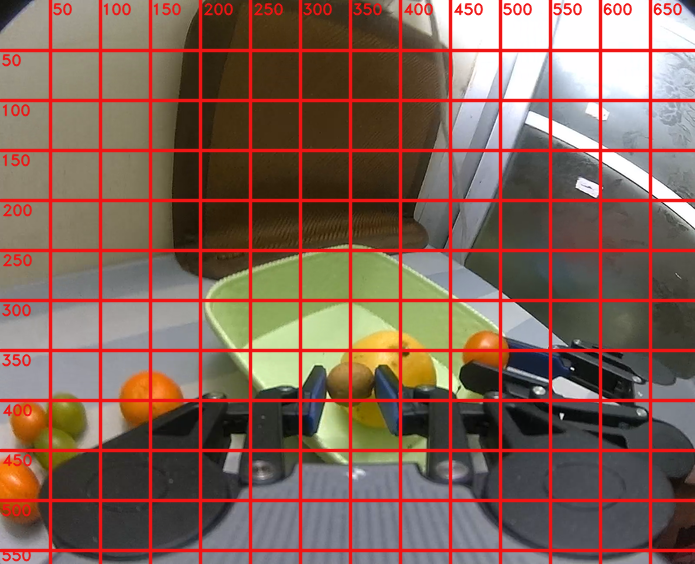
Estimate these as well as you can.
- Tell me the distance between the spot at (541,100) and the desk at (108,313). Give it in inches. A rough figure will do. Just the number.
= 25
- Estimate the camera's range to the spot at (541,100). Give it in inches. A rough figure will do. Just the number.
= 15
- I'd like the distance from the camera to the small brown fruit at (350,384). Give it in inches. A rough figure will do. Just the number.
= 5
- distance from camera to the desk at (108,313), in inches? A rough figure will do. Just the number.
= 10
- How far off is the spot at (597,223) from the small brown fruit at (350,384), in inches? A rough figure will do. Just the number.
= 18
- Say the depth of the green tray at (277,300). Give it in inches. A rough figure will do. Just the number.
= 10
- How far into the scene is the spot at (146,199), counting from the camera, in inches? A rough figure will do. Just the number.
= 11
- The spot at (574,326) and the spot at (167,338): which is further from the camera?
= spot at (574,326)
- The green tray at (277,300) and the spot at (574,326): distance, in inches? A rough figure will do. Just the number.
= 19
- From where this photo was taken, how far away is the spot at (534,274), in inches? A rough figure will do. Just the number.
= 19
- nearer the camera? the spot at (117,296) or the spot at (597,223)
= spot at (117,296)
